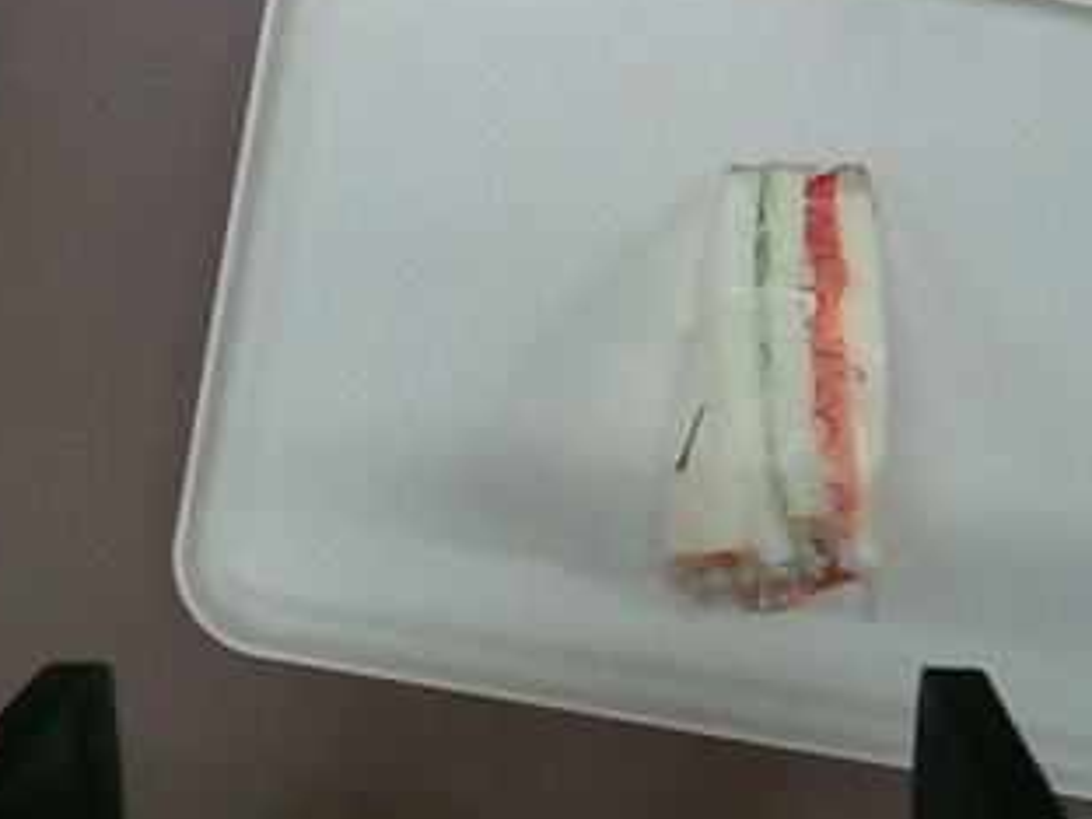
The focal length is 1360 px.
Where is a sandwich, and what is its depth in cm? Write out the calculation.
Position in the image: (785, 390)
Endpoints: (763, 611), (792, 164)
Size in pixels = sqrt((792 - 763)**2 + (611 - 164)**2) = 448 px
Physical size ~ 14.8 cm
Distance = focal length * physical size / size in pixels = 1360 * 14.8 / 448 = 44.9 cm
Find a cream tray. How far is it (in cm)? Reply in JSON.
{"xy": [449, 92], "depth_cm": 44.8}
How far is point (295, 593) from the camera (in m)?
0.457
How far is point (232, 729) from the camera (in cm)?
46.2
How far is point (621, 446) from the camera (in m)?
0.457
